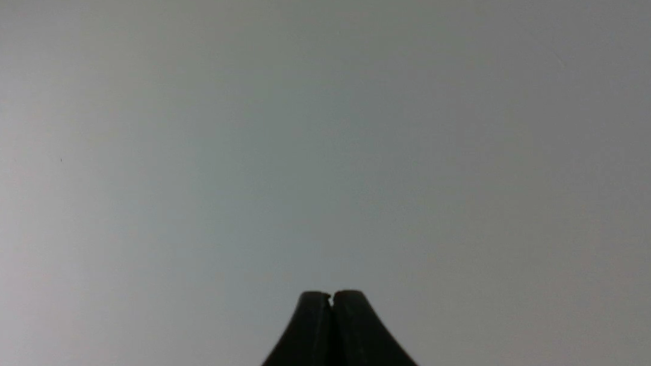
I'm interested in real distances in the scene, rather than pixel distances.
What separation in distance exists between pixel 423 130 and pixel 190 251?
0.177 m

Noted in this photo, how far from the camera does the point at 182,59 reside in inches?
14.31

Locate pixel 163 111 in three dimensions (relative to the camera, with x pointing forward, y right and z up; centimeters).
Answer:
(36.5, -10.9, 4.8)

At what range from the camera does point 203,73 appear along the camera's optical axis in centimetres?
36.3

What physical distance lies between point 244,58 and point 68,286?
7.73 inches

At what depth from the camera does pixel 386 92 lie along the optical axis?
14.37 inches

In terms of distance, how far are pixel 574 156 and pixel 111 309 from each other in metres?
0.328

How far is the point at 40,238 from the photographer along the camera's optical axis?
0.369 m

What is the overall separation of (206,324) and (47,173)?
0.149m

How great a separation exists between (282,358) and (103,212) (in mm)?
316

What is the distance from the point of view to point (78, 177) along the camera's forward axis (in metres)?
0.368

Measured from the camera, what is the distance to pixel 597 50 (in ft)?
1.190

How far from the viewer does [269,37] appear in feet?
1.186

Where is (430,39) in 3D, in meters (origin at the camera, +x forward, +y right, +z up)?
(0.362, 0.069, 0.094)

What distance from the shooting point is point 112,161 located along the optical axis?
367 mm

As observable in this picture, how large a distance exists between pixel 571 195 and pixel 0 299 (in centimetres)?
39.3

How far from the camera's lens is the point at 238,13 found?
14.22 inches

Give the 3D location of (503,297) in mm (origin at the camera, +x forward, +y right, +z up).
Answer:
(371, 120, -77)
